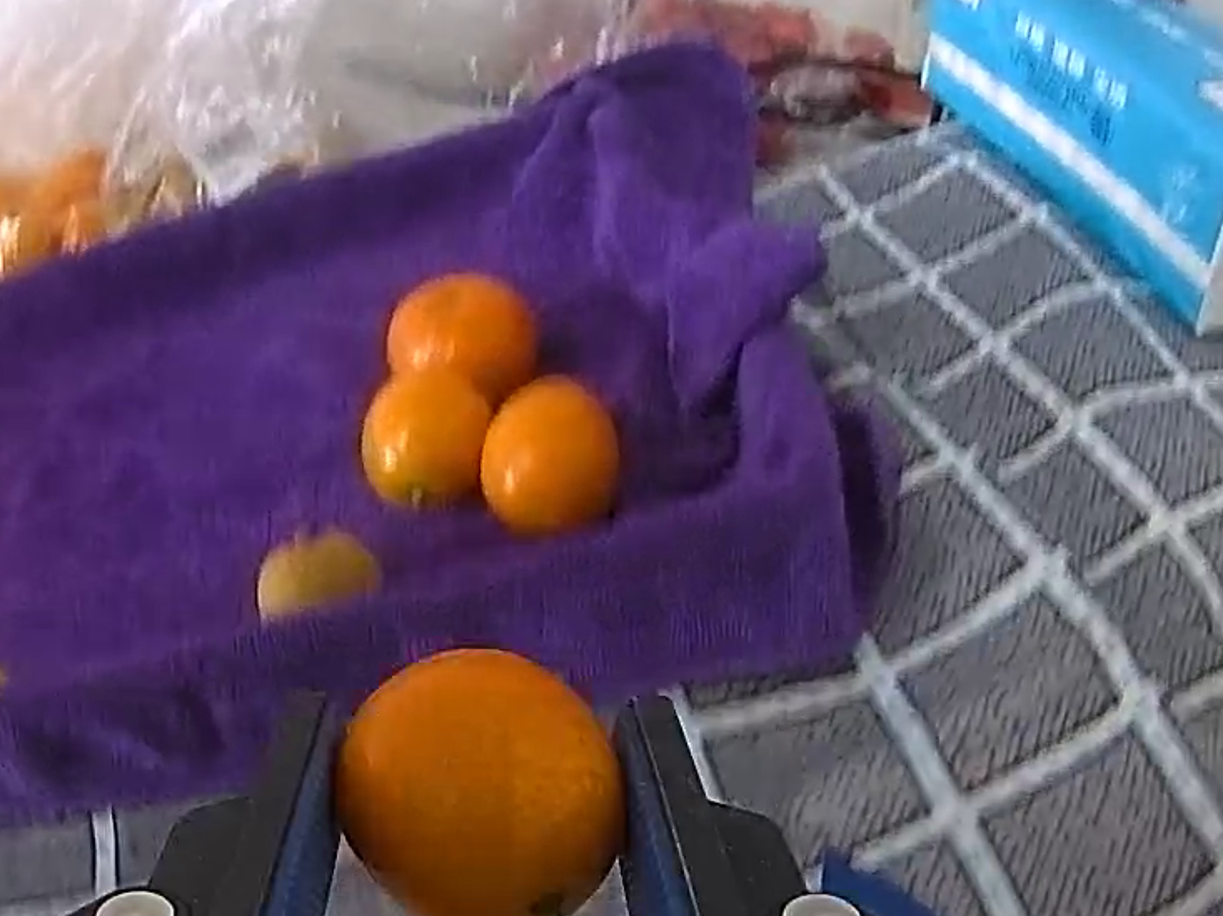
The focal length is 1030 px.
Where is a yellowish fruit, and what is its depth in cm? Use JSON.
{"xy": [324, 566], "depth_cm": 21.9}
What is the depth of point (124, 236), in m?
0.348
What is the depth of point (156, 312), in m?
0.353
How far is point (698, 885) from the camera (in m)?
0.079
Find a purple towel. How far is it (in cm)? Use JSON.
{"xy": [139, 416], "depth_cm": 31.7}
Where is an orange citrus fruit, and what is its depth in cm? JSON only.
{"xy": [481, 800], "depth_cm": 9.5}
